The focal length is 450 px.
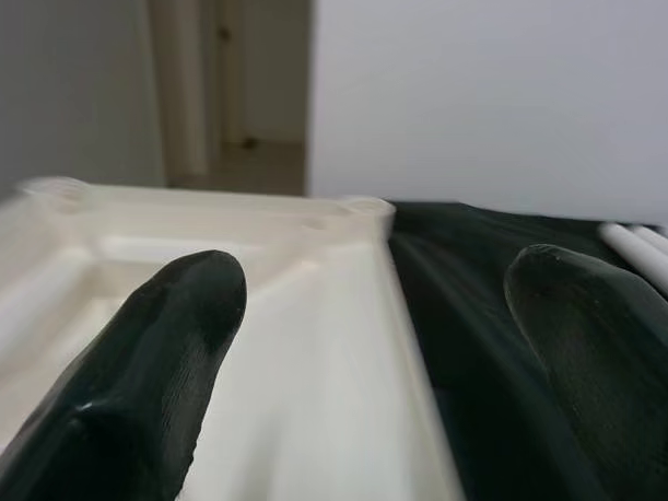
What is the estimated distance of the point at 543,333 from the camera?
86 millimetres

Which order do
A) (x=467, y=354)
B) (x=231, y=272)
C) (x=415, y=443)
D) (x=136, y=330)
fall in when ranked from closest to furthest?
1. (x=136, y=330)
2. (x=231, y=272)
3. (x=415, y=443)
4. (x=467, y=354)

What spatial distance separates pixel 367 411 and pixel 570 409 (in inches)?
6.65

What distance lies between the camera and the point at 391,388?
247 mm

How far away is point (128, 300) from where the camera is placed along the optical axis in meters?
0.072

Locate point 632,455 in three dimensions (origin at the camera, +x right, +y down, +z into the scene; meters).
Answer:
(0.043, 0.029, 0.063)

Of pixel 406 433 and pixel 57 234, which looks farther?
pixel 57 234

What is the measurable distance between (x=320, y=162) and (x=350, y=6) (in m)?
0.180

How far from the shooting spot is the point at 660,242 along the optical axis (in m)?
0.532

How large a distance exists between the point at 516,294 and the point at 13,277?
380 mm

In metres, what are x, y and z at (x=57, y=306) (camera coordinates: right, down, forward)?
(-0.188, 0.038, 0.304)

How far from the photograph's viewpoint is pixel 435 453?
0.206 meters

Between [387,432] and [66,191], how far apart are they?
41.9cm

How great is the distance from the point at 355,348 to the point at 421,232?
0.249 meters

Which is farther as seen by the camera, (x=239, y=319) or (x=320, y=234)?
(x=320, y=234)

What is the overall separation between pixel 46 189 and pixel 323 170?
1.001ft

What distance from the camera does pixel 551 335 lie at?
83mm

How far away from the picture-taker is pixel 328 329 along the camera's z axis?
1.037 ft

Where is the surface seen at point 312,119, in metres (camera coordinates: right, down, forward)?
(-0.027, -0.160, 0.543)

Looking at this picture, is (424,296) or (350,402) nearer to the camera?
(350,402)

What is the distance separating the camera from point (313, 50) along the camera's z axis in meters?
0.518

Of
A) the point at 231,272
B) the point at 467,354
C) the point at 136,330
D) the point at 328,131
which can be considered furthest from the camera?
the point at 328,131

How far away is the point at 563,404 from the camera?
0.263ft
